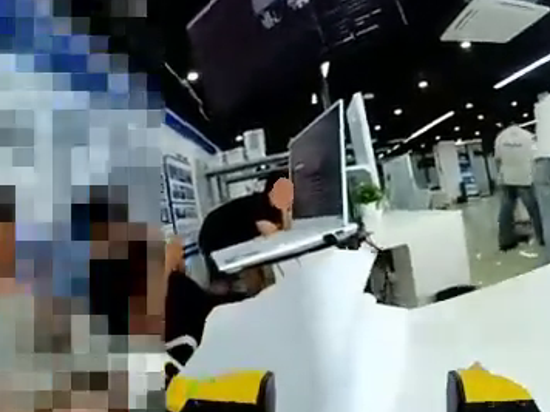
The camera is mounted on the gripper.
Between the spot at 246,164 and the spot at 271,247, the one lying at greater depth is the spot at 246,164.
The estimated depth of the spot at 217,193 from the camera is 17 ft.
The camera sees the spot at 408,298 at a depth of 6 ft.
